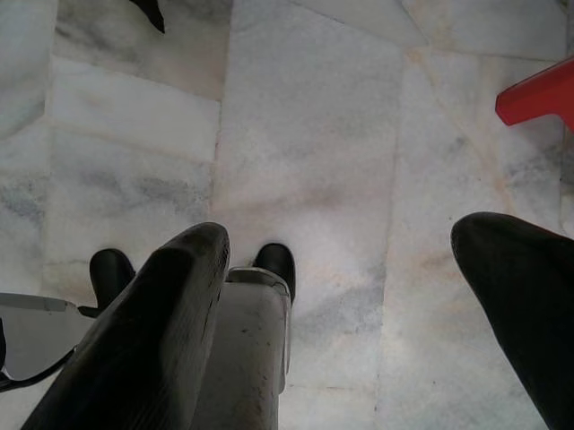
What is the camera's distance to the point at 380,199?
2.110 ft

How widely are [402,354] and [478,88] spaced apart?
1.638ft

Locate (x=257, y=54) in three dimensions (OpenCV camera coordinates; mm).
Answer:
(-54, -280, 642)

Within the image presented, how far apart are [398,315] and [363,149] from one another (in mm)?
300

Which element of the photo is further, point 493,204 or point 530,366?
point 493,204

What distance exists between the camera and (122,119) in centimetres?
63.0

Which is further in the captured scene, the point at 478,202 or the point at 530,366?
the point at 478,202

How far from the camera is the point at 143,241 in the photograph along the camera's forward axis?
626 mm

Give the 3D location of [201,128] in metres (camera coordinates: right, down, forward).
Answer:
(-0.152, -0.146, 0.633)

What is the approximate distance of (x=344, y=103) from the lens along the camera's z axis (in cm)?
64.7

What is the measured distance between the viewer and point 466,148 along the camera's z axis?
2.151 feet

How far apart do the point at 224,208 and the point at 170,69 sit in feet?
0.86

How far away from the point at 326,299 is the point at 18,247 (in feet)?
1.76

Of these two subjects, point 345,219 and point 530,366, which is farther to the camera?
point 345,219

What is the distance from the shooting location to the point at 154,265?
0.07 metres

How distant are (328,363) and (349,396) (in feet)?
0.23

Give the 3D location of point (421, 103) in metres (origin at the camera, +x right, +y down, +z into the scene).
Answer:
(0.240, -0.197, 0.654)

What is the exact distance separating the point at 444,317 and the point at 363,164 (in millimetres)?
307

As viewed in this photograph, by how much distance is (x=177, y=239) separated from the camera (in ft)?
0.27

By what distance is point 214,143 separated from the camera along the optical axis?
634 mm

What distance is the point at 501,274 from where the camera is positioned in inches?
3.18
